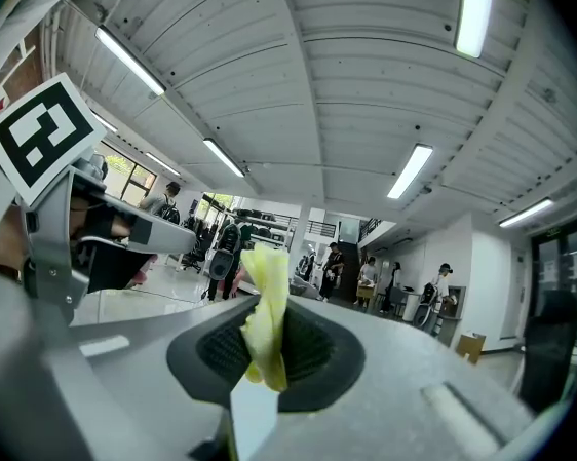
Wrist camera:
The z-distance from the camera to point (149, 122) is 203.5 cm.
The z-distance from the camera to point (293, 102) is 153.1 cm.
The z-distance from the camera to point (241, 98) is 155.4 cm.
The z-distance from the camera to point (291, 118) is 179.6 cm.
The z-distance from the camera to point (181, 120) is 200.3 cm.
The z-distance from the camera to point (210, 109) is 177.4 cm.
